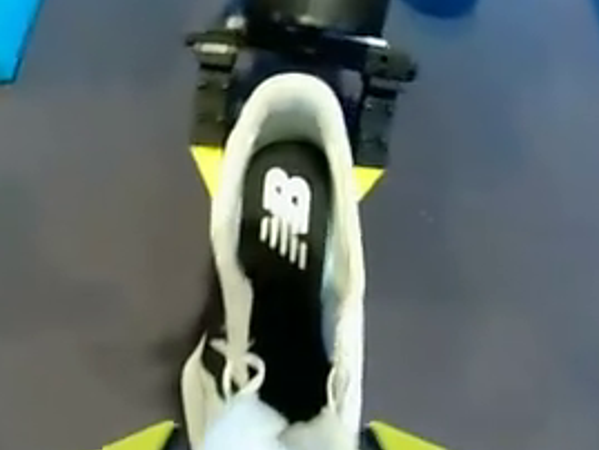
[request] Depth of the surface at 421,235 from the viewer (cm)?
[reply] Estimated at 34cm.
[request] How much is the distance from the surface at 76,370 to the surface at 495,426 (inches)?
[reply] About 12in apart.
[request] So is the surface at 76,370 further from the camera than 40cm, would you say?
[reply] No.
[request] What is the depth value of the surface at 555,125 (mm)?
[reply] 375mm, roughly.
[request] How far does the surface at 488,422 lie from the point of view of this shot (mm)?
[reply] About 313mm.
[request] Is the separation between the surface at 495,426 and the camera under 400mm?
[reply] Yes.
